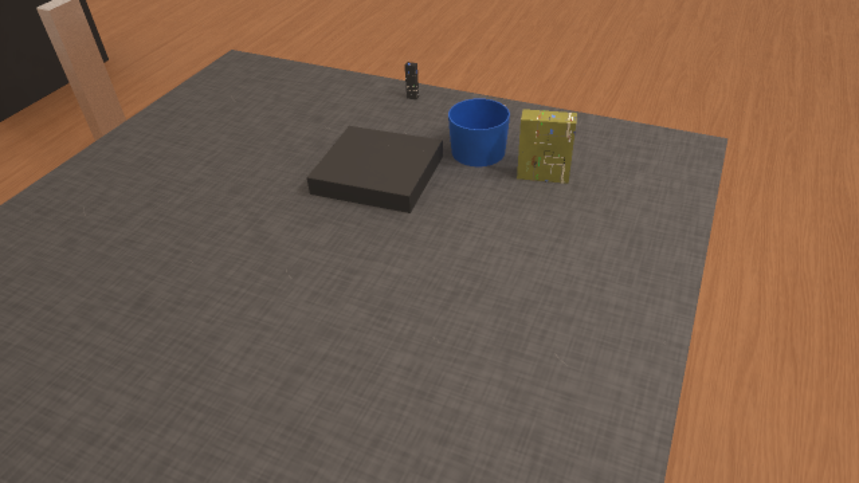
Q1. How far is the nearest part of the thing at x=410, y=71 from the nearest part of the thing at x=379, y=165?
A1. 18 centimetres

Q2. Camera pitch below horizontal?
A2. 41 deg

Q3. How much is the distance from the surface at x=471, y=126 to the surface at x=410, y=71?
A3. 19 centimetres

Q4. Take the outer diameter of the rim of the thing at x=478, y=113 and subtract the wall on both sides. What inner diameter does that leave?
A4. 10 centimetres

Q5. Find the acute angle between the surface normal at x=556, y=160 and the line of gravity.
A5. 90 deg

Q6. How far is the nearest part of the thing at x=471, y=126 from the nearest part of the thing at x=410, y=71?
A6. 17 centimetres

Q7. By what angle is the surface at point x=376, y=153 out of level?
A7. 0 deg

